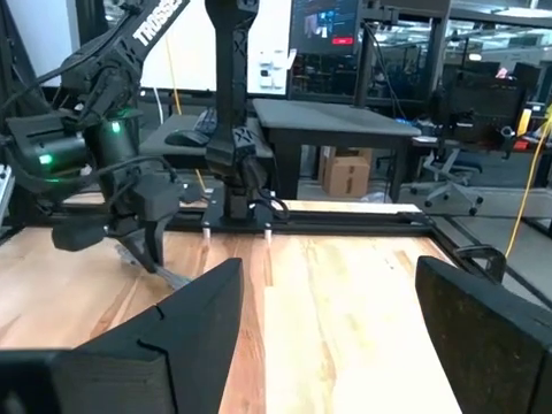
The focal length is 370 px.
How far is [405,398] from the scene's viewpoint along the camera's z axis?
34.8 centimetres

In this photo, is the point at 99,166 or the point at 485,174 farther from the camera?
the point at 485,174

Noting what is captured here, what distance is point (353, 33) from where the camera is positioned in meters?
0.964

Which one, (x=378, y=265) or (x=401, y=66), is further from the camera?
(x=401, y=66)

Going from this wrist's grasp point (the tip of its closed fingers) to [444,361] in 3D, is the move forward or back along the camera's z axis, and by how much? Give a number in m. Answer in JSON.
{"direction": "back", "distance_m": 0.022}

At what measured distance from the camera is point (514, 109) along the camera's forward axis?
83.98 inches

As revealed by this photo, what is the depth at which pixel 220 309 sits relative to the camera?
82 millimetres

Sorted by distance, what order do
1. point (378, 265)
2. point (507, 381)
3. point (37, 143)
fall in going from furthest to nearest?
point (378, 265), point (37, 143), point (507, 381)

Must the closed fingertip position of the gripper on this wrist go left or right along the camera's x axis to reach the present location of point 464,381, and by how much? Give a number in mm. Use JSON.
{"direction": "right", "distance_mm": 24}

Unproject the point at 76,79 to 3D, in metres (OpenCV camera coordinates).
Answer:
(-0.214, -0.137, 0.408)

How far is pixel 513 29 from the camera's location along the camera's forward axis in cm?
330.1

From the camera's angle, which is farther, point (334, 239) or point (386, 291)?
point (334, 239)

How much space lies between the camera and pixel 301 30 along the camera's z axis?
125.2cm

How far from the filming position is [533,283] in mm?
2152

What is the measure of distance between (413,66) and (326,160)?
1167 millimetres

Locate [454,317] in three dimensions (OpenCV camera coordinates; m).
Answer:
(0.041, 0.025, 0.081)

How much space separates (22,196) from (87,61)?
0.340 meters

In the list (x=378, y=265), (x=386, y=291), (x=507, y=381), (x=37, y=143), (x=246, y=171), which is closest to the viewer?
(x=507, y=381)

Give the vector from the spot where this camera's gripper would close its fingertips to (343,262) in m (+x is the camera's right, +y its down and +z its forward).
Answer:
(0.091, 0.070, 0.477)

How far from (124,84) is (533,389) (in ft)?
1.420

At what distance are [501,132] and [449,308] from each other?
2.509 metres

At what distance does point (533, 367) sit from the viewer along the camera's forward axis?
0.190ft

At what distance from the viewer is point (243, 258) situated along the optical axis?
587 mm

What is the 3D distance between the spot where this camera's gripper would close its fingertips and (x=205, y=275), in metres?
0.038

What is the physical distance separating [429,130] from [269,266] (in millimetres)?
2136

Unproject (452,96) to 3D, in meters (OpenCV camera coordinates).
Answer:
(1.055, -0.663, 2.142)

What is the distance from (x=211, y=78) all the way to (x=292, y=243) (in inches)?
92.91
